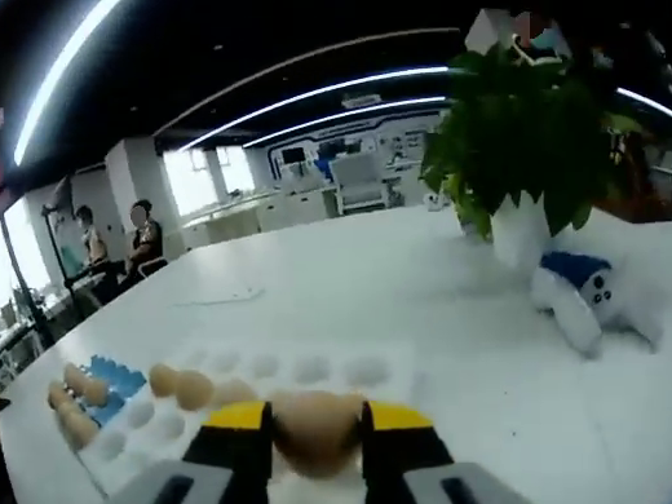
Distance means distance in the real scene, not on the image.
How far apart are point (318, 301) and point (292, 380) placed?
215 millimetres

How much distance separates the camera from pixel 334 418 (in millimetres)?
92

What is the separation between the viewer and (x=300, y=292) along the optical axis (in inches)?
19.08

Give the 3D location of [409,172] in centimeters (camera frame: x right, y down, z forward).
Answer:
(72.1, -78.8, 253.3)

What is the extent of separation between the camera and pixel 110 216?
3.718 m

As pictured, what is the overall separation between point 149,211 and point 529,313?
9.304 ft

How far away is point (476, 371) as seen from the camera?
218 millimetres

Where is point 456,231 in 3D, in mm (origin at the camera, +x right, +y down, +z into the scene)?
(287, -51, 599)

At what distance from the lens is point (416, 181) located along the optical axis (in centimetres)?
244.2

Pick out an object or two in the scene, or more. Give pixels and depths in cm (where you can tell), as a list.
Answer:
- blue egg tray (107, 380): 24.6 cm
- white tray (288, 372): 23.5 cm
- tan egg (317, 429): 8.8 cm
- white-and-blue soft toy (583, 303)
- potted green plant (521, 131): 24.7 cm

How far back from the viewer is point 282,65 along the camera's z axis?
129.96 inches

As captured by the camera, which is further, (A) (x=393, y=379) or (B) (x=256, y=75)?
(B) (x=256, y=75)

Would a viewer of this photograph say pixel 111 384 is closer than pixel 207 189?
Yes

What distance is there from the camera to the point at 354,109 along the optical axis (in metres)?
6.078

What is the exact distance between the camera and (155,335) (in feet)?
1.420

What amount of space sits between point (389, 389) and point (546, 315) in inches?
8.87

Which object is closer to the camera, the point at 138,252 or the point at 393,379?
the point at 393,379

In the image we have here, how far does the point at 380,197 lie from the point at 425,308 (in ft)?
7.586
